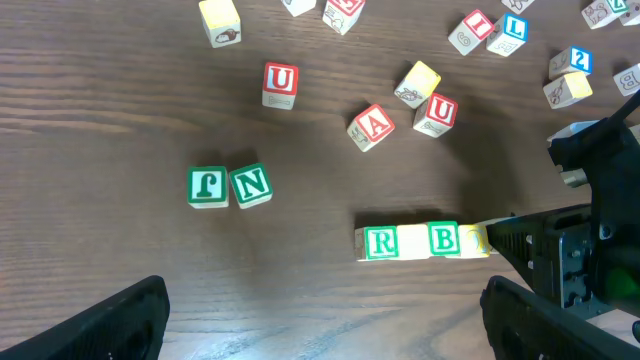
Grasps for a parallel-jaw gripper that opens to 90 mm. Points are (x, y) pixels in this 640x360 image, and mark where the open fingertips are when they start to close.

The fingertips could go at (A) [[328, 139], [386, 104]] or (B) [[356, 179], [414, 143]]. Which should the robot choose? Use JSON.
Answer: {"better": "A", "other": "misses"}

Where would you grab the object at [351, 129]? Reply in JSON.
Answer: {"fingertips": [[346, 115], [386, 147]]}

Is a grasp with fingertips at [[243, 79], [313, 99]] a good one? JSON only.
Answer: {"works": true}

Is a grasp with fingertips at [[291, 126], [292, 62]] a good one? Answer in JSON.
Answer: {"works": true}

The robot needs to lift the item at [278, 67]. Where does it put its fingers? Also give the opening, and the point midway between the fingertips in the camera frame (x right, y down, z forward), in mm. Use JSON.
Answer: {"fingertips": [[251, 87], [305, 95]], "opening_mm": 52, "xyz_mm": [-42, -86, 316]}

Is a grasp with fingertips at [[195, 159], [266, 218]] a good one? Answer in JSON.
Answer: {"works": true}

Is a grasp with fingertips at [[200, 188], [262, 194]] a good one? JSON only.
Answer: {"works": false, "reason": "too_narrow"}

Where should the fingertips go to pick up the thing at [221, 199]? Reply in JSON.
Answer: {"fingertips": [[230, 162], [234, 221]]}

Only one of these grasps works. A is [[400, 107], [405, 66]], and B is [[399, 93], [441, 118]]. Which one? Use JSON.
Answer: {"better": "A", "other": "too_narrow"}

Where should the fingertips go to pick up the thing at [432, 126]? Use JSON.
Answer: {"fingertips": [[394, 75], [438, 143]]}

